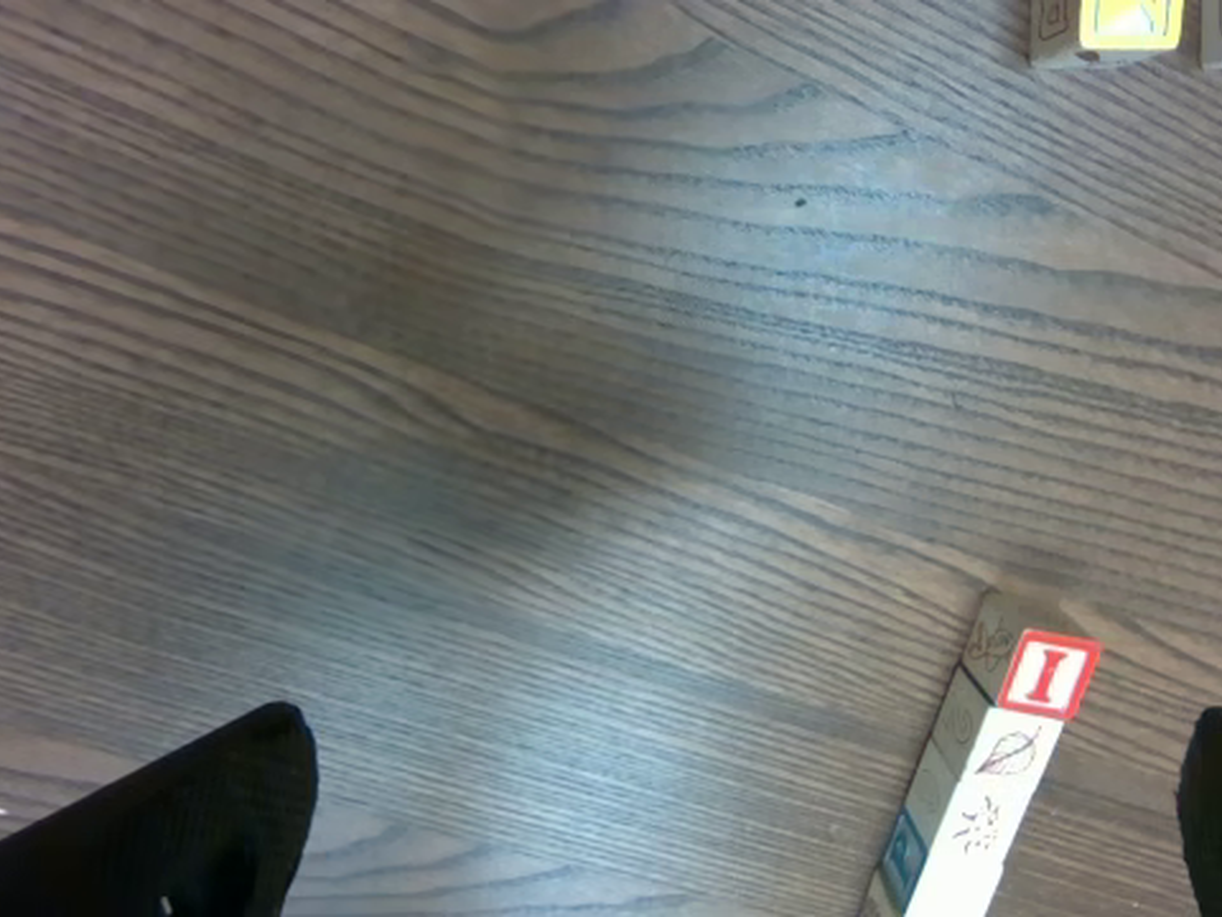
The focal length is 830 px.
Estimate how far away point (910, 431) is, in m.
0.279
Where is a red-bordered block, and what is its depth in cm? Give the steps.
Location: (1052, 663)
Edges: (1035, 714), (1064, 635)
Apparent size = sqrt((1064 - 1035)^2 + (714 - 635)^2) = 84 px
Physical size: about 2.9 cm
Depth = focal length * physical size / apparent size = 830 * 2.9 / 84 = 28.7 cm
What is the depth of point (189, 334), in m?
0.242
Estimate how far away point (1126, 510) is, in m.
0.298
